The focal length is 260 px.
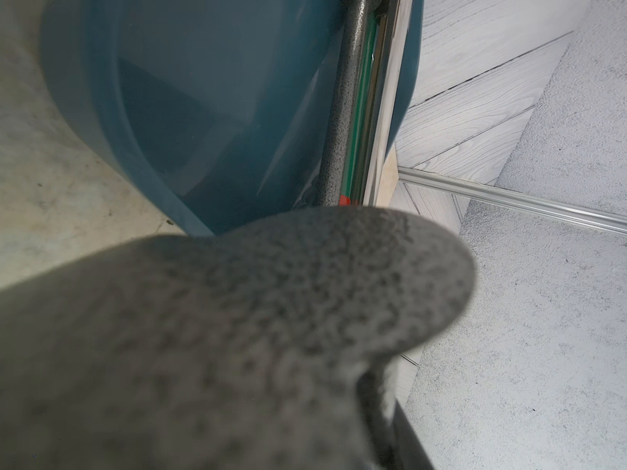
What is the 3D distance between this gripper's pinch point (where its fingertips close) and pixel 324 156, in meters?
0.182

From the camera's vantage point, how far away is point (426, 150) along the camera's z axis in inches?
24.88

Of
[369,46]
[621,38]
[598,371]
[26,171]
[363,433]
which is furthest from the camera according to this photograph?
[598,371]

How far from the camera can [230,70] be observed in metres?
0.195

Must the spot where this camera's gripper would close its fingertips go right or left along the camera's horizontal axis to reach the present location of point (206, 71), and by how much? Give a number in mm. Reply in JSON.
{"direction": "left", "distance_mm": 76}

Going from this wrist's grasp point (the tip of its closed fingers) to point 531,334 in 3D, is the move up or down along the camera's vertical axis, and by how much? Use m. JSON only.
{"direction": "down", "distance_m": 0.160}

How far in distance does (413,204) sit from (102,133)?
0.714 metres

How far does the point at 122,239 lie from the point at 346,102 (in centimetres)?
18.9

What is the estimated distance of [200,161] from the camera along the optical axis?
0.194 m

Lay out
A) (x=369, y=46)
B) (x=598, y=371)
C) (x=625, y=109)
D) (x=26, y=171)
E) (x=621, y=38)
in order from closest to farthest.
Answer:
1. (x=26, y=171)
2. (x=369, y=46)
3. (x=621, y=38)
4. (x=625, y=109)
5. (x=598, y=371)

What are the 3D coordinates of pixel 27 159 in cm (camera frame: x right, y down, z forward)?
(-12.0, -3.0, 12.7)

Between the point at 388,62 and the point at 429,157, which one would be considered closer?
the point at 388,62

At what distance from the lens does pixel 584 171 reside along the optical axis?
478 millimetres

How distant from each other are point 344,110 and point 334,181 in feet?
0.193

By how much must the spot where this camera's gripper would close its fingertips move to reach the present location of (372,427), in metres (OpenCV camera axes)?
(0.004, -0.012, -0.031)

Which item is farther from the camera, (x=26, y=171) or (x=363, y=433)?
(x=26, y=171)

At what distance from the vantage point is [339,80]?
0.772 ft

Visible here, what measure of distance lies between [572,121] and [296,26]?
1.580 feet

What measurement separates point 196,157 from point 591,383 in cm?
81.4

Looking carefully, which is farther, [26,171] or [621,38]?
[621,38]

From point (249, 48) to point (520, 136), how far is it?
529mm

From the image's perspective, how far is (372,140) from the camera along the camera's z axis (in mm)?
234

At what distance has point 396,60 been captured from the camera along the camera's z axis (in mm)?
240

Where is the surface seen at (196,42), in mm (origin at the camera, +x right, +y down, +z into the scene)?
(-67, -106, 169)

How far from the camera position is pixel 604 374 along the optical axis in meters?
0.485

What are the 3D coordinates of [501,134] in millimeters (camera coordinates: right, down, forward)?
(374, -186, 496)

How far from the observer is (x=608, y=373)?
48.3 centimetres
